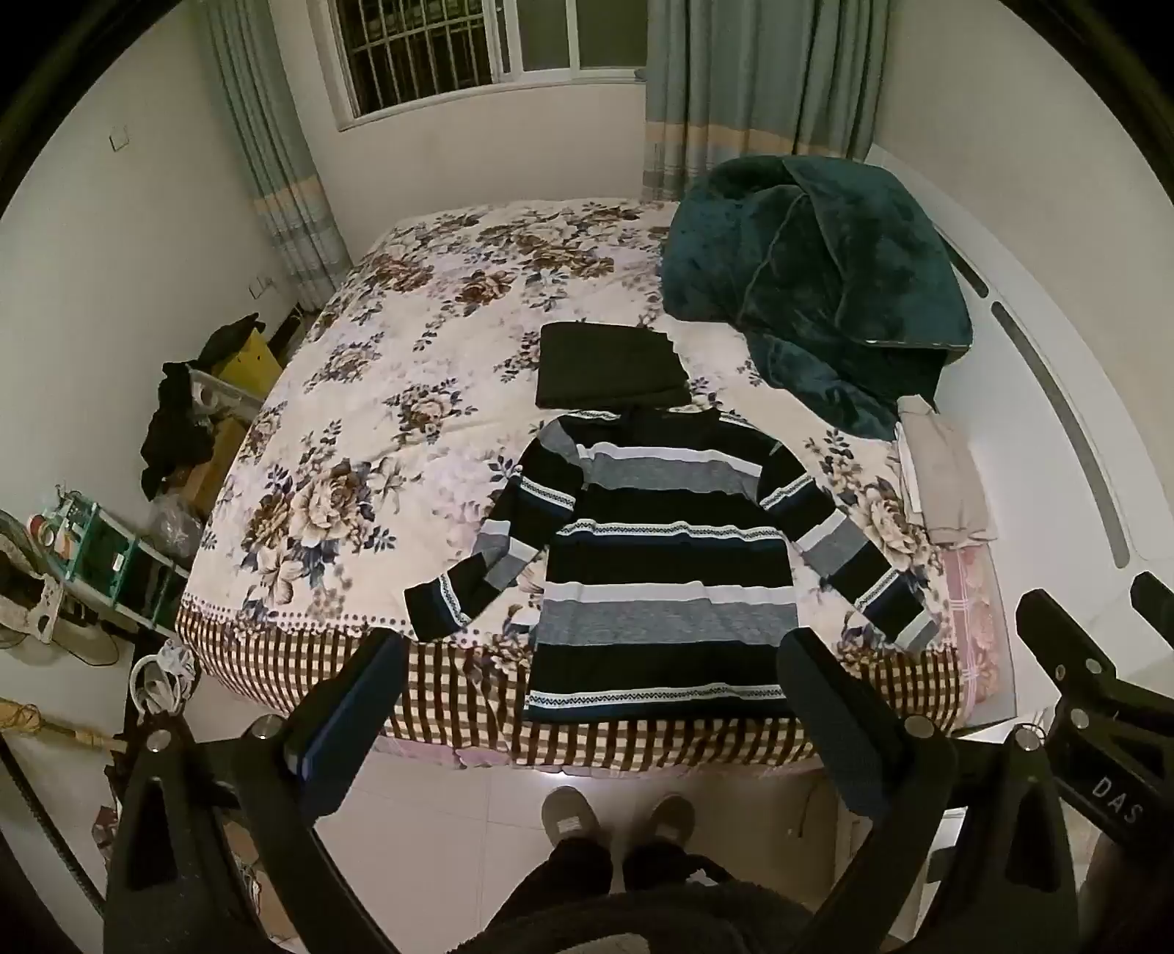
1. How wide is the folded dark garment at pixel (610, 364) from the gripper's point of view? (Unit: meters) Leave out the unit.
0.307
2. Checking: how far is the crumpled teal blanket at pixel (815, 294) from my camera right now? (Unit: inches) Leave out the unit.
33.0
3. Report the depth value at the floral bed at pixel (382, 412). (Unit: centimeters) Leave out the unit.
90.6
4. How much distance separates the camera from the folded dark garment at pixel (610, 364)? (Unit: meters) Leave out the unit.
0.905
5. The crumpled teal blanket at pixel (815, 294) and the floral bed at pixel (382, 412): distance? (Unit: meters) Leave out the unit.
1.002
